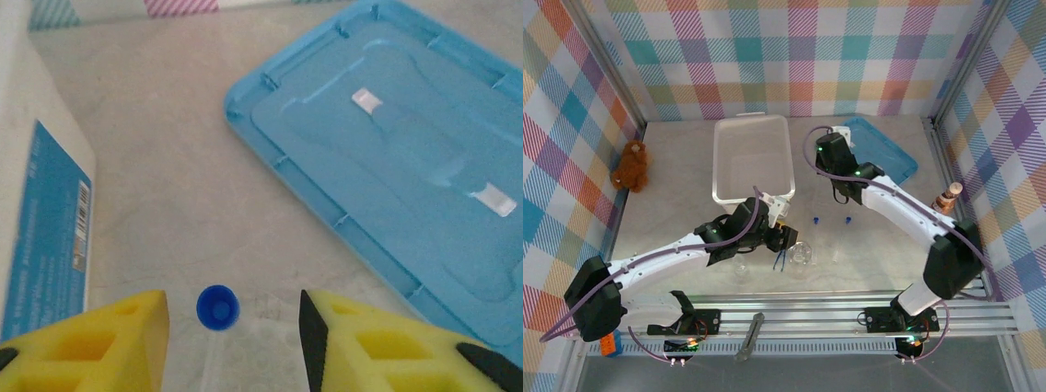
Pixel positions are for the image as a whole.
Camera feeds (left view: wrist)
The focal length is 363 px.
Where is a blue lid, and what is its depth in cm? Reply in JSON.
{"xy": [399, 162], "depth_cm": 32.1}
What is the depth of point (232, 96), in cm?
36.3
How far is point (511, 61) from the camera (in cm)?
36.8
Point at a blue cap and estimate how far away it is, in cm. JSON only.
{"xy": [216, 305], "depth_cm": 13.0}
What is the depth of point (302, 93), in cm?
36.5
